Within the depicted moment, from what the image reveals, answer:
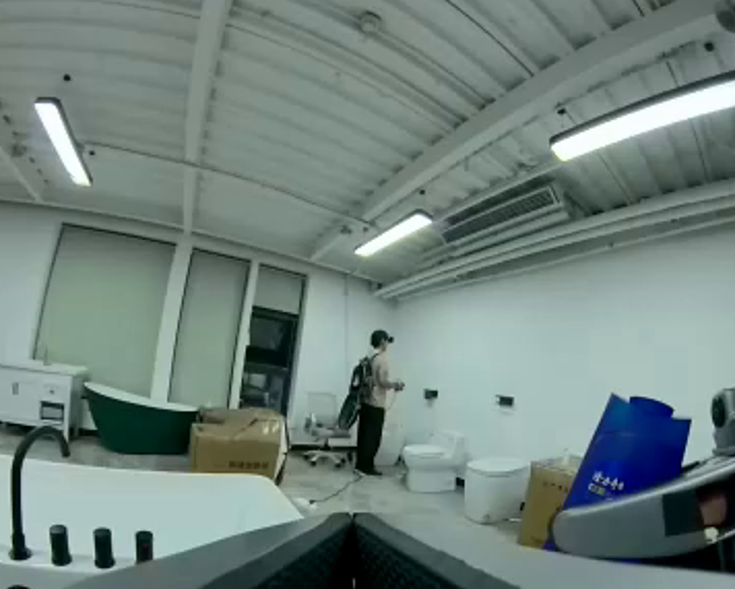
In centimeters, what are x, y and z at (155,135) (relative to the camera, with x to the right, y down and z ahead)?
(-174.7, -144.3, 231.2)

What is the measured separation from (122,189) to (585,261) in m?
4.862

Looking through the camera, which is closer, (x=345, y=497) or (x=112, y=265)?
(x=345, y=497)

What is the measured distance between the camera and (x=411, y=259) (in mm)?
4407

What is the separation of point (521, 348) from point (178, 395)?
4039mm

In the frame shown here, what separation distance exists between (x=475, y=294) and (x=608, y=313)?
1.568 metres

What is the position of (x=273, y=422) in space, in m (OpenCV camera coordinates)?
(-0.825, 1.098, 2.480)

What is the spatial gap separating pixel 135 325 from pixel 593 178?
4964 mm

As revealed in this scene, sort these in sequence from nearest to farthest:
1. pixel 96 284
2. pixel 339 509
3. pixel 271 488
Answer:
pixel 271 488, pixel 339 509, pixel 96 284

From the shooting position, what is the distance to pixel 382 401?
10.765ft

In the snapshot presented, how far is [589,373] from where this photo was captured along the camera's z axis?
235.5 centimetres

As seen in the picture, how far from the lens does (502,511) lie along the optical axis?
2083 millimetres

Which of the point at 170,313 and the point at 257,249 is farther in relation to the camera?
the point at 257,249

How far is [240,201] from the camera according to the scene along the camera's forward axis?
340.8 centimetres

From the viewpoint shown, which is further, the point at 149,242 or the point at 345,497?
the point at 149,242

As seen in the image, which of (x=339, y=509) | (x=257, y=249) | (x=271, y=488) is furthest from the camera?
(x=257, y=249)

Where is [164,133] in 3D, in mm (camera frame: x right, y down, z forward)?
(-1652, -1432, 2297)

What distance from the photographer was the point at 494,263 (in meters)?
3.264

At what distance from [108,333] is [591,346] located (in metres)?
5.152

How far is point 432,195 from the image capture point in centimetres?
299.4

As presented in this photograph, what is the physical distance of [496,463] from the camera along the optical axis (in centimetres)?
232.5

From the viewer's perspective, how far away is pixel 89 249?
3185mm

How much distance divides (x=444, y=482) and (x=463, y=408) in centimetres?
89.2
